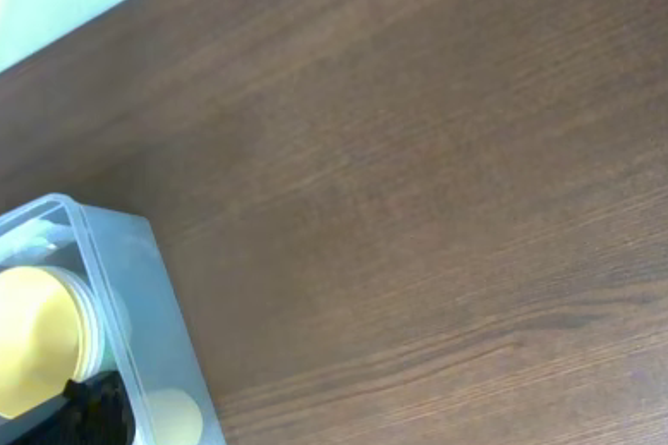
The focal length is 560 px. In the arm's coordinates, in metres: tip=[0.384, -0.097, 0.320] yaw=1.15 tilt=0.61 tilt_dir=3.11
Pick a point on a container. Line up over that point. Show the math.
Container: at (91, 241)
Going straight down, the gripper lands at: (515, 299)
Gap right in the image ≈ -0.302 m
Gap up in the image ≈ 0.041 m
Image right, in the arm's axes = (cos(yaw), sin(yaw)) = (cos(1.15), sin(1.15)) = (0.408, 0.913)
Image up, in the arm's axes = (-sin(yaw), cos(yaw)) = (-0.913, 0.408)
Move = gap right × image right + gap up × image up = -0.302 × (0.408, 0.913) + 0.041 × (-0.913, 0.408) = (-0.161, -0.259) m
New position = tip + move = (0.384, -0.097) + (-0.161, -0.259) = (0.223, -0.356) m
Distance to move = √((-0.161)² + (-0.259)²) = 0.305 m
Lined up to begin with (within 0.02 m)? 0.305 ≥ 0.02, so no
